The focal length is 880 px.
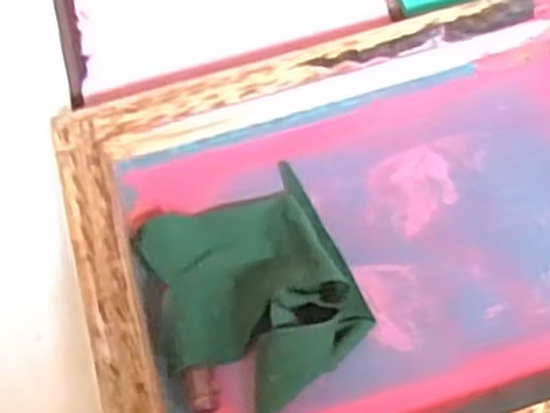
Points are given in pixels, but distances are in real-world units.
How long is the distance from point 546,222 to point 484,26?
0.171 metres

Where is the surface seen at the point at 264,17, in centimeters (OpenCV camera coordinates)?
(-0.7, -16.6, 81.0)

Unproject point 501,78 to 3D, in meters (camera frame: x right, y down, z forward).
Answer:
(0.190, -0.107, 0.731)

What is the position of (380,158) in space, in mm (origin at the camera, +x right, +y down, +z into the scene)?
(85, -38, 709)

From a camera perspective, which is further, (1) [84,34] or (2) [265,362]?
(1) [84,34]

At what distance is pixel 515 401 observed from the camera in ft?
2.023

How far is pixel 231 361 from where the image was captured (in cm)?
63.5

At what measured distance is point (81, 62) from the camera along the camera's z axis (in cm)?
79.1

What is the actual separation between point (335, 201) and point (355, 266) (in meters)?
0.066

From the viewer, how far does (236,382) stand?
0.632 metres

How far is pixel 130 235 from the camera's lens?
70.1 centimetres

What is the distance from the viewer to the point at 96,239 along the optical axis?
0.673 meters

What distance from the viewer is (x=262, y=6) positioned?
814 millimetres

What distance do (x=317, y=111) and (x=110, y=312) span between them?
0.768 feet

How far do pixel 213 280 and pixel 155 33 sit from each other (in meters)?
0.243

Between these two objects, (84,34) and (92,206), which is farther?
(84,34)

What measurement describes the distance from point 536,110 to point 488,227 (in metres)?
0.118

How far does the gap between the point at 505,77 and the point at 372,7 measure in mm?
138

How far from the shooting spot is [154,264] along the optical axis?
2.249 ft

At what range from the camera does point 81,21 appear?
0.805 metres
